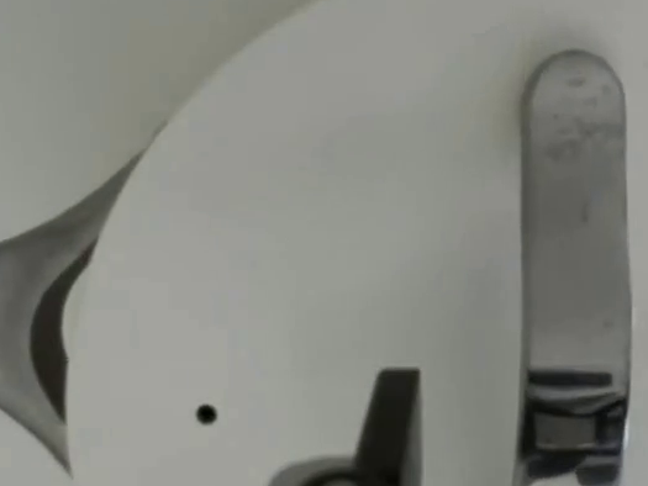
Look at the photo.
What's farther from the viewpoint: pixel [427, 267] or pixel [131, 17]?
Pixel [131, 17] is further away.

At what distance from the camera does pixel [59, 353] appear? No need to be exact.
Roughly 0.21 metres.

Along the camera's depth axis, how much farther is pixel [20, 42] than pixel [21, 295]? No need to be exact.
Estimated 0.11 metres.

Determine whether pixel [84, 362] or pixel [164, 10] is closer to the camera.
That's pixel [84, 362].

